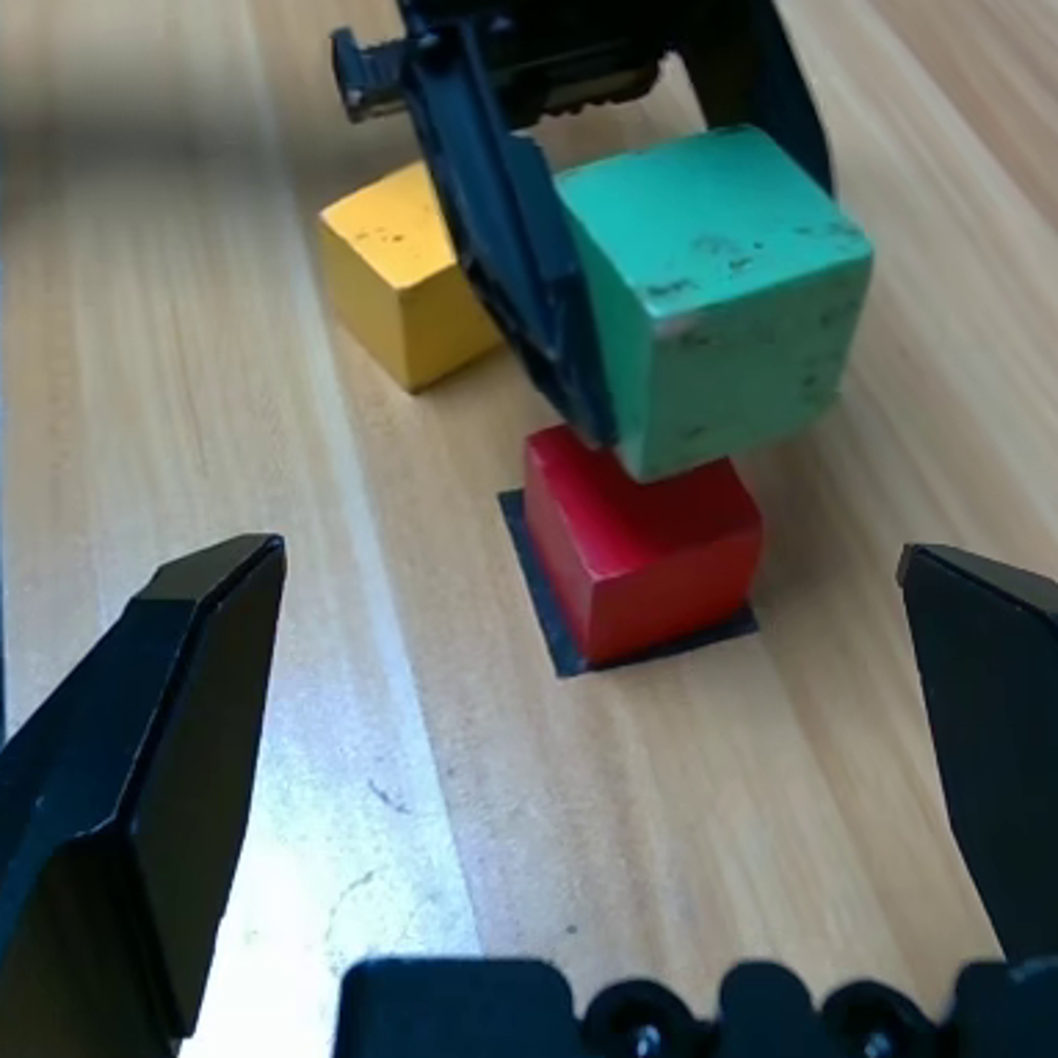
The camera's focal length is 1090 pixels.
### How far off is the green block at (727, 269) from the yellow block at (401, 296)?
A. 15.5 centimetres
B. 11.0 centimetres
B.

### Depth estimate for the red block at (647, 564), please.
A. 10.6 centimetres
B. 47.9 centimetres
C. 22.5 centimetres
C.

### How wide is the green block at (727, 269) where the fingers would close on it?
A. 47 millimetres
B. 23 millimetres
A.

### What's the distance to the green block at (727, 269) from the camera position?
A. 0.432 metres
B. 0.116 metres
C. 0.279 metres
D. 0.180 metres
D.

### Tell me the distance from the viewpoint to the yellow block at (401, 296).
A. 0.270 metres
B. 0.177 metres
A.

